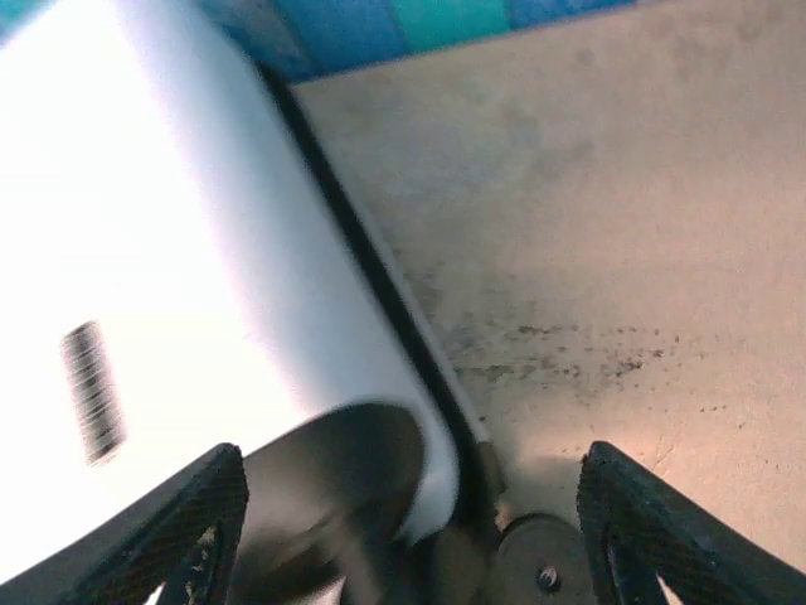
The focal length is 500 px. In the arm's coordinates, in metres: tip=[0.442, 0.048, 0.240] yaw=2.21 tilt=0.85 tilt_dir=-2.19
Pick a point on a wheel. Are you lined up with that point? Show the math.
Wheel: at (542, 555)
Where the gripper would land if lowered straight down: (540, 462)
Error right in the image ≈ 0.002 m
Error up in the image ≈ -0.046 m
Image right, in the arm's axes = (cos(yaw), sin(yaw)) = (cos(2.21), sin(2.21)) = (-0.597, 0.803)
Image up, in the arm's axes = (-sin(yaw), cos(yaw)) = (-0.803, -0.597)
Move = error right × image right + error up × image up = 0.002 × (-0.597, 0.803) + (-0.046) × (-0.803, -0.597) = (0.036, 0.029) m
New position = tip + move = (0.442, 0.048) + (0.036, 0.029) = (0.478, 0.077) m
Length of the move = √(0.036² + 0.029²) = 0.046 m
Lined up (within 0.02 m)? 0.046 ≥ 0.02, so no
